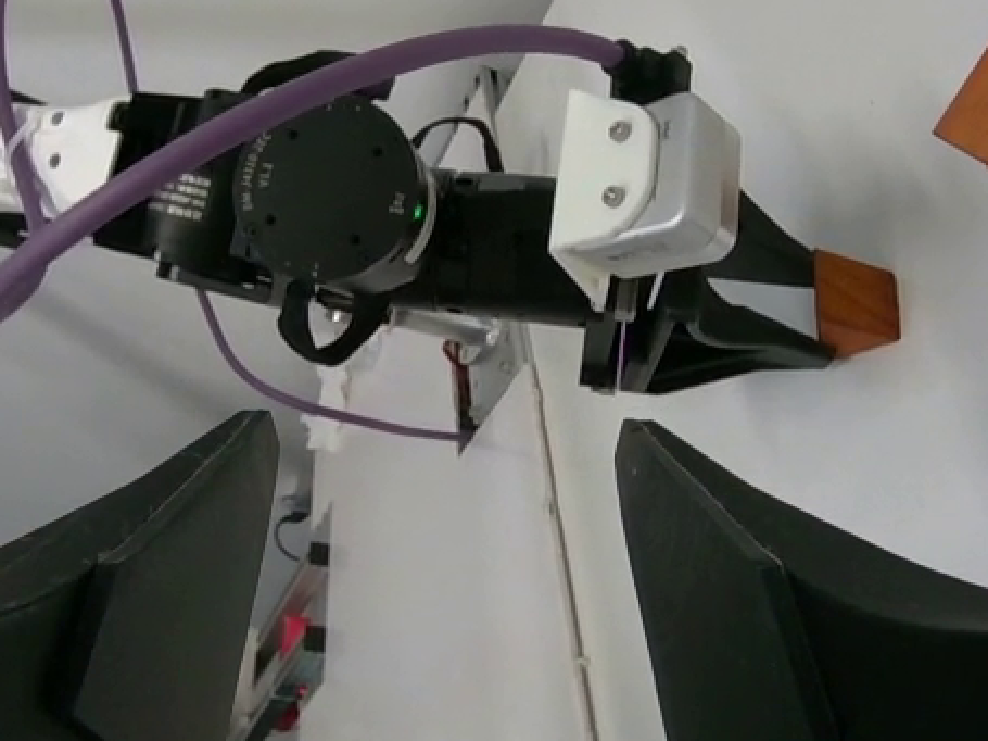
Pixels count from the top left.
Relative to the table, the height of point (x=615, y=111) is 6 inches.
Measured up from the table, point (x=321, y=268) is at 9 inches.
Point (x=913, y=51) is 0 inches above the table.
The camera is 11 inches above the table.
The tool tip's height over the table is 9 inches.
